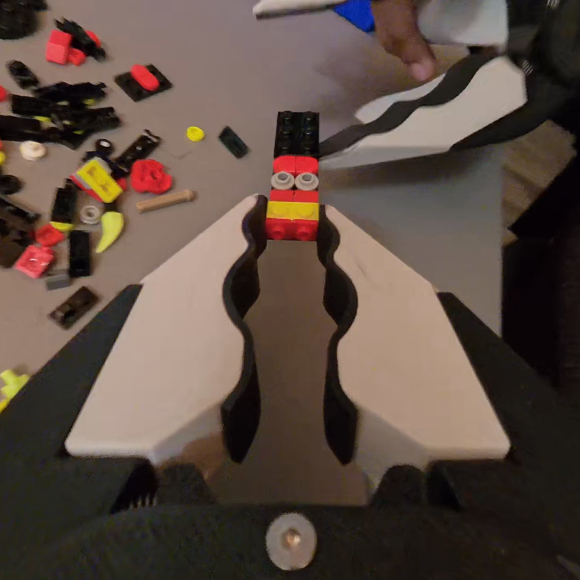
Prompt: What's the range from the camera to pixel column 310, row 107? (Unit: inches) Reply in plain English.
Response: Somewhere near 10.3 inches.

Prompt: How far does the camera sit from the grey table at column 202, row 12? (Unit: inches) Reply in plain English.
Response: That's 10.1 inches.

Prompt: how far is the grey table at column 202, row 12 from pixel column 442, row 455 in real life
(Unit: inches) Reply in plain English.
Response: The distance is about 11.3 inches.

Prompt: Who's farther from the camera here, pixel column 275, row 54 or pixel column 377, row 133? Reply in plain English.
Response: Pixel column 275, row 54 is further.

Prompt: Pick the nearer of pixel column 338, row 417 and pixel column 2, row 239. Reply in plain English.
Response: That's pixel column 338, row 417.

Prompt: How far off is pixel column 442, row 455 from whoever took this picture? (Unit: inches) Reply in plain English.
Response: Roughly 2.6 inches.

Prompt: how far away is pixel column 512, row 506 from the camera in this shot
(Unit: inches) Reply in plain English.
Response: 2.4 inches.

